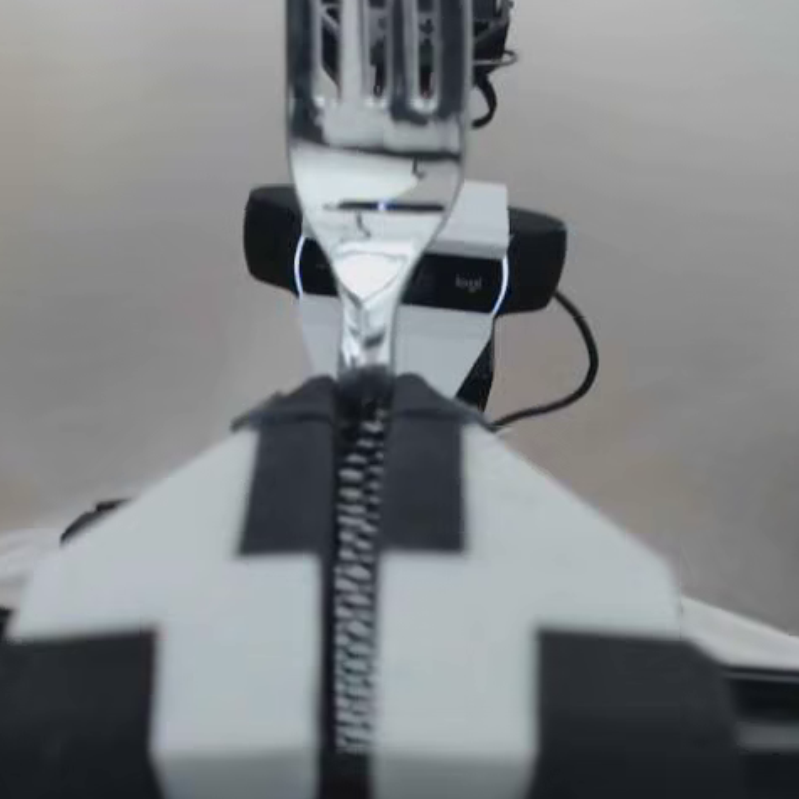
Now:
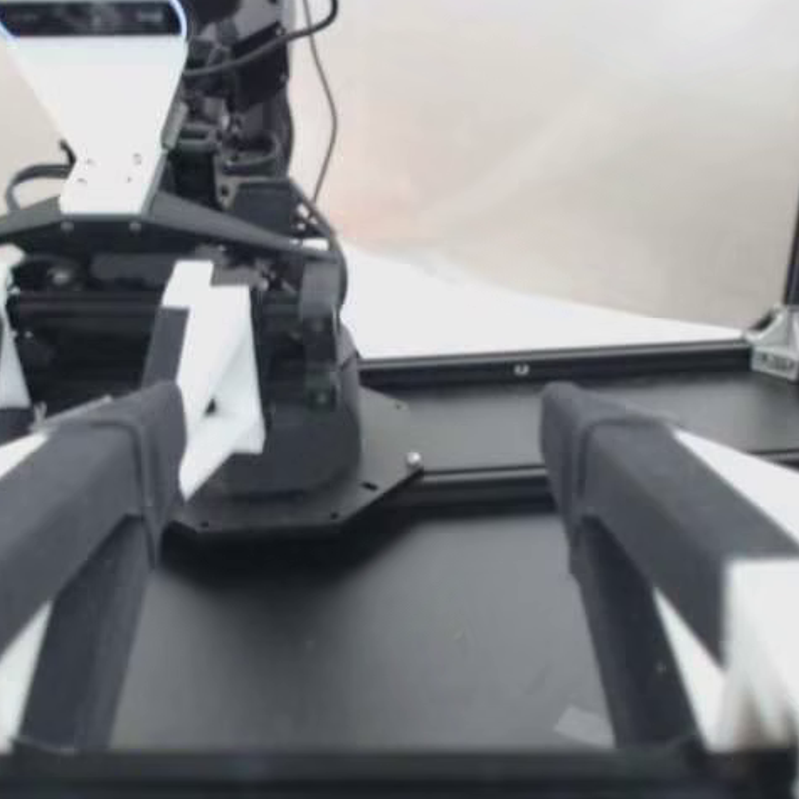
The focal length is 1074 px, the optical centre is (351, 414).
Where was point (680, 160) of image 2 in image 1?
out of view
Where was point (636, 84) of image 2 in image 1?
[794, 378]
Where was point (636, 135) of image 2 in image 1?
[788, 431]
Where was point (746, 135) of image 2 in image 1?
out of view
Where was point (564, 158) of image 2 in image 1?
[702, 444]
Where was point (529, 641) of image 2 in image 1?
out of view
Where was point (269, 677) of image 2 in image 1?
out of view
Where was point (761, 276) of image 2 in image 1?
out of view
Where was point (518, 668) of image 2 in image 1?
out of view
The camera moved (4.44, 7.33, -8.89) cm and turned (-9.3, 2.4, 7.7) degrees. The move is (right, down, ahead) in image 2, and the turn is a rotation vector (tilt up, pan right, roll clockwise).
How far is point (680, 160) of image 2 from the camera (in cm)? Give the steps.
In image 1: out of view, so can't triangulate
Depth by eye ~ 87.3 cm
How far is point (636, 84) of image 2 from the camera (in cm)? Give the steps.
In image 1: (794, 378)
Lens distortion: small
With the camera's turn undone = (794, 378) rotated by (9.3, -2.4, -7.7) degrees = (731, 146)
Parallax in x = 731 - 636 = 95 px
Pixels from centre = 731 - 351 = 380 px
Depth = (focal length * move right - pixels from centre * move ahead) / parallax = (1074 * 4.44 - 380 * (-8.89)) / 95 = (4768.56 - (-3378.2)) / 95 = 8146.76 / 95 = 85.8 cm
